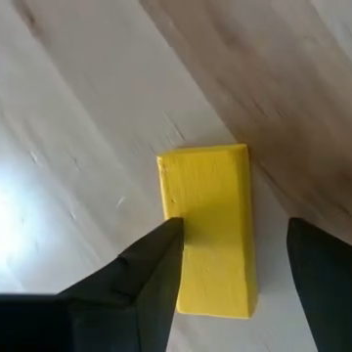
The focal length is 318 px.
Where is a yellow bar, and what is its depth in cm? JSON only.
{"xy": [208, 230], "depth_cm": 10.8}
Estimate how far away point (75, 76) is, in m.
0.127
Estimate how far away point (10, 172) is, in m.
0.149
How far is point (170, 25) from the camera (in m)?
0.112
